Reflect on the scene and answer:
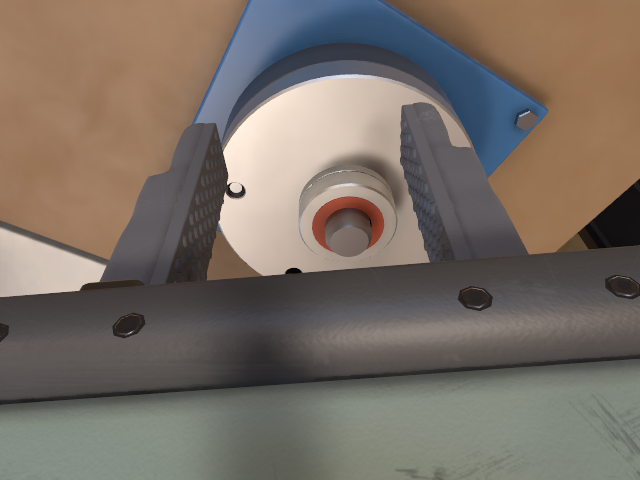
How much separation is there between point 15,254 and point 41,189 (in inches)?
2.30

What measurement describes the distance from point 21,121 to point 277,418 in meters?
0.26

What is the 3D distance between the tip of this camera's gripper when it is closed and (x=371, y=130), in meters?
0.06

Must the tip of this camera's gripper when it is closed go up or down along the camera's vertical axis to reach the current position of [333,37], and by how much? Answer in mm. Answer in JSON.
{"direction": "up", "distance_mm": 59}

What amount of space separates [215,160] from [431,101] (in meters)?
0.10

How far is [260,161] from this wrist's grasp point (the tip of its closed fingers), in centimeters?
6.4

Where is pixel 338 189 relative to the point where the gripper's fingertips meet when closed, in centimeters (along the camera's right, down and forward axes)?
(1.1, 1.0, 5.0)

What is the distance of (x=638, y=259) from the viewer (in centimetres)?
7.5

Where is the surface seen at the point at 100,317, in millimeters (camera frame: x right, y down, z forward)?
(-33, 12, 76)

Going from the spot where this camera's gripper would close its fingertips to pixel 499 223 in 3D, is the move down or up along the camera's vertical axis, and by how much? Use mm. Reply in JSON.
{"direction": "down", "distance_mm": 28}

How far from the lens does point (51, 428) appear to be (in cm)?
6.1

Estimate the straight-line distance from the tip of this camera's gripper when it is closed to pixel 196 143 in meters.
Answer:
0.04

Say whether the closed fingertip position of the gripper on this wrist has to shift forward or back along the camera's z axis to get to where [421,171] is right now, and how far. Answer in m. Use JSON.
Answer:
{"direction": "back", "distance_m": 0.034}

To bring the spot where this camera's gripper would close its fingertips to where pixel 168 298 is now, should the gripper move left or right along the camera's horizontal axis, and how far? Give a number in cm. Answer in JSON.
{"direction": "left", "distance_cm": 2.1}

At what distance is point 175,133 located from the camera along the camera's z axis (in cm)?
26.5

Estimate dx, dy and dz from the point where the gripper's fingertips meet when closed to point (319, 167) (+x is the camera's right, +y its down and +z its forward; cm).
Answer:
(0.3, -0.1, 6.2)

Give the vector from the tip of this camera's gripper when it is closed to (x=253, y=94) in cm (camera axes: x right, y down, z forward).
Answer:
(-2.6, -3.2, 5.9)

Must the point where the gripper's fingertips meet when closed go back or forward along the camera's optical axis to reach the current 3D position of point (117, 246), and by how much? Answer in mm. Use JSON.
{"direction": "back", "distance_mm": 51}

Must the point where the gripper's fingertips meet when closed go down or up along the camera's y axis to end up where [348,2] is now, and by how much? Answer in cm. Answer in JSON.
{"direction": "up", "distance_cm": 7.1}

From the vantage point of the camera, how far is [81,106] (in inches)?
10.03
